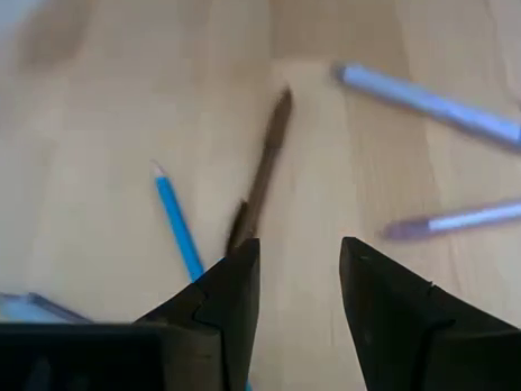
Prompt: Which side of the fingers is the blue pencil at (176, 223) on, and how far over?
Response: 6.2 centimetres left.

Prompt: How far forward until the jaws are level with the blue pencil at (176, 223)?
Response: 8.9 centimetres.

